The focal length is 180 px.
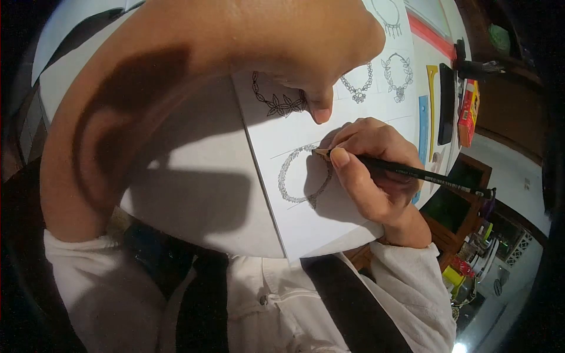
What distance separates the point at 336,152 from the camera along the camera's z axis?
0.441ft

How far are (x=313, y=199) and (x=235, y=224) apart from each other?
0.271 feet

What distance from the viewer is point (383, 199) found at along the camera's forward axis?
12.8 cm

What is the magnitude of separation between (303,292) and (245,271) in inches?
3.53

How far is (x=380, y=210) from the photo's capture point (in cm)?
13.1

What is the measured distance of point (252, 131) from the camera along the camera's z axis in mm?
135

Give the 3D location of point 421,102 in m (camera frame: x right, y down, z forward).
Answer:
(0.215, -0.108, 0.193)

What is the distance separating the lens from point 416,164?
0.11 m

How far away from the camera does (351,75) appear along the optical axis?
14.6 centimetres

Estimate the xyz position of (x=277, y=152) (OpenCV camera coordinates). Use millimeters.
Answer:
(-1, -18, 150)

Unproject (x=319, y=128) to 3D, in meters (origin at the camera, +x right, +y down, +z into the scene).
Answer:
(0.036, -0.041, 0.157)

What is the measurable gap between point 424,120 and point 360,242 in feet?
0.73

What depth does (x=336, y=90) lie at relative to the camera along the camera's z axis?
0.483 ft

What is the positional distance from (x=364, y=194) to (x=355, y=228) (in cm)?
12.5

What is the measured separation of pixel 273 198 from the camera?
0.537 feet

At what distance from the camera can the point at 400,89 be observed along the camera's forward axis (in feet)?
0.55
